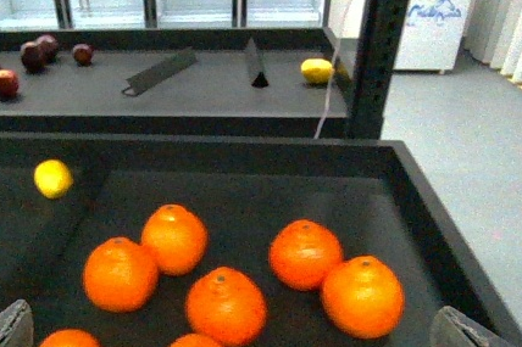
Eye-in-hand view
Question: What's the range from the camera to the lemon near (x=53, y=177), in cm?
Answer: Approx. 87.8 cm

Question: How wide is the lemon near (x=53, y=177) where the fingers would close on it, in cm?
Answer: Approx. 7.6 cm

